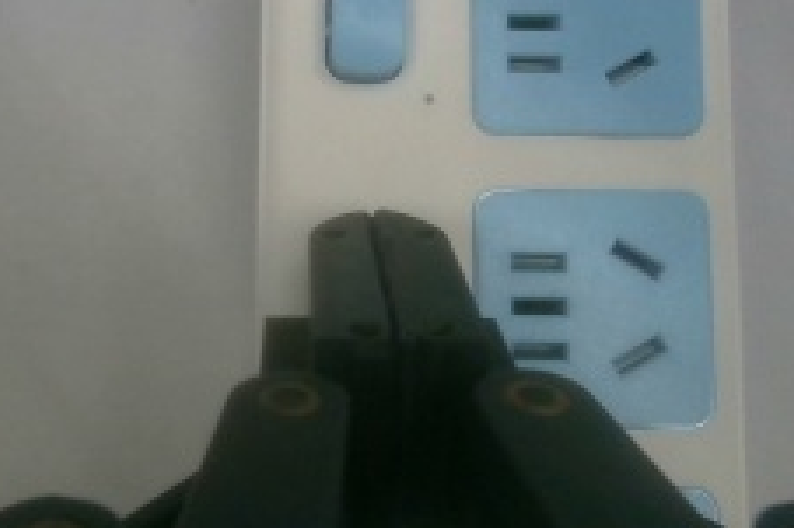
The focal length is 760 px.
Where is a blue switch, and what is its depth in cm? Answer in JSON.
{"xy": [369, 19], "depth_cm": 11.3}
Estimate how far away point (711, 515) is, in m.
0.106
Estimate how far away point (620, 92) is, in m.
0.112
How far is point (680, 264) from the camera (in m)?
0.110
